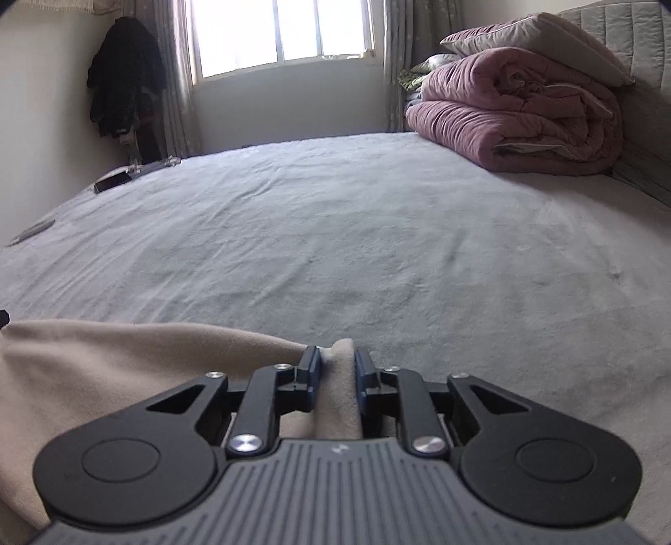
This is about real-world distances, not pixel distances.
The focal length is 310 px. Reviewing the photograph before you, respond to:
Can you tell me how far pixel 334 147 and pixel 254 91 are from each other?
4.955ft

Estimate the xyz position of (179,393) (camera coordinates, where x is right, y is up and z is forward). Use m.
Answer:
(-0.044, -0.032, 0.075)

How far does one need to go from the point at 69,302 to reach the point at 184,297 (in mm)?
182

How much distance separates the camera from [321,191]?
1.695ft

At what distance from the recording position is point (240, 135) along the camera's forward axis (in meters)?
2.10

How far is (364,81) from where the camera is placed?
1.90m

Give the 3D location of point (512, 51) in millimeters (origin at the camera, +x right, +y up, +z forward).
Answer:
(412, 533, 499)

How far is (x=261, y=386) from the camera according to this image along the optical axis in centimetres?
8.4

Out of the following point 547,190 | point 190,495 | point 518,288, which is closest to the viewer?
point 190,495

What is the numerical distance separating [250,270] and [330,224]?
12.6 centimetres

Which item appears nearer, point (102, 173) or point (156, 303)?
point (156, 303)

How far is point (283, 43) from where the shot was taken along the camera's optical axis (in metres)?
1.86

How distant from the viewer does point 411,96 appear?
1698 millimetres

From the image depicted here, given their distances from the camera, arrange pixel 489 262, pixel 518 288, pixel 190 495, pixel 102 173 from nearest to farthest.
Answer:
1. pixel 190 495
2. pixel 518 288
3. pixel 489 262
4. pixel 102 173

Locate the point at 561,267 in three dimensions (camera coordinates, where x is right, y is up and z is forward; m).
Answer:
(0.230, 0.012, 0.260)

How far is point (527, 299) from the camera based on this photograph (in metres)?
0.23

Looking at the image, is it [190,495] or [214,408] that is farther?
[214,408]

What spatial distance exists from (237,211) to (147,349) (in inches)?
13.65

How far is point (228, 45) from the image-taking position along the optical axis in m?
1.84

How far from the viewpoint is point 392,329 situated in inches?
8.58

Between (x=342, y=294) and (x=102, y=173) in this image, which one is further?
(x=102, y=173)

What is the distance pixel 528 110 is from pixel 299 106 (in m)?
1.83

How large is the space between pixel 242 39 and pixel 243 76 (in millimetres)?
378
